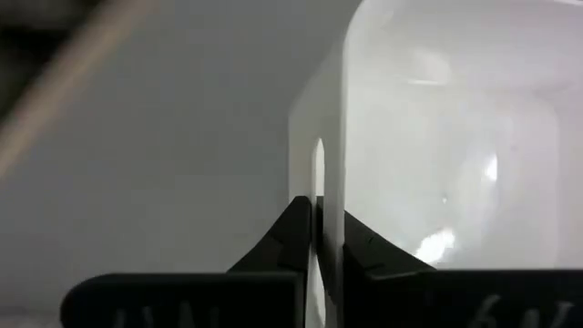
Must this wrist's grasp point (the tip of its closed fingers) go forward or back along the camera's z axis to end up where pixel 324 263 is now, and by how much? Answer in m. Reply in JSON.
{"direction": "back", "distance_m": 0.019}

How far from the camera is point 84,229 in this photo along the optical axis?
0.825 ft

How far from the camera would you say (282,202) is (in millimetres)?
280

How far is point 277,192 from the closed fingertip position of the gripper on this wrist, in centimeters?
17.3

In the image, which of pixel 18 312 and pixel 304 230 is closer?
pixel 304 230

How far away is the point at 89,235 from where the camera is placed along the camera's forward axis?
0.825 feet

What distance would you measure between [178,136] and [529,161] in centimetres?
27.6

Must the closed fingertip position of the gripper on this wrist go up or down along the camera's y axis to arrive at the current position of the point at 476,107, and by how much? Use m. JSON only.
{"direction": "up", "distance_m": 0.053}

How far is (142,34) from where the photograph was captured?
28.7 cm

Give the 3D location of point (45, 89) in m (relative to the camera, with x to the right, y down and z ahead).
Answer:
(-0.217, -0.065, 0.261)

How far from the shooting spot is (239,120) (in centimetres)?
28.8

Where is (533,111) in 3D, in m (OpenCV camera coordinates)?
(0.160, -0.033, 0.193)

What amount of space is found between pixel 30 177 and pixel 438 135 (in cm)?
32.2

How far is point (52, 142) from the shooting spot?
0.259 metres

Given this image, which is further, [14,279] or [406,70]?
[14,279]

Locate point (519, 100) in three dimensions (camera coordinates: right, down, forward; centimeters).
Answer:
(14.9, -4.0, 19.0)

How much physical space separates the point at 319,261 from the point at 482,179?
0.146 m

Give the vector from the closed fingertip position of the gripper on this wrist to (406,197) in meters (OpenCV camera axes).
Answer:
(0.059, 0.002, 0.068)

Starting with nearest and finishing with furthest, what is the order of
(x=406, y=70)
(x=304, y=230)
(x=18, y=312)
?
(x=304, y=230) < (x=406, y=70) < (x=18, y=312)

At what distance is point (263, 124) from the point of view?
11.43 inches

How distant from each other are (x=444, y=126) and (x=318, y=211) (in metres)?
0.128

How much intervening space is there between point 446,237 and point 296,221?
0.140 meters

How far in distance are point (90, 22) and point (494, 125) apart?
0.349 m

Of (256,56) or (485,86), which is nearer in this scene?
(485,86)

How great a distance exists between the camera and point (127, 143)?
268 millimetres

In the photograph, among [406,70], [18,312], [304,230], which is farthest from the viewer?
[18,312]

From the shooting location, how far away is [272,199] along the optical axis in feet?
0.916
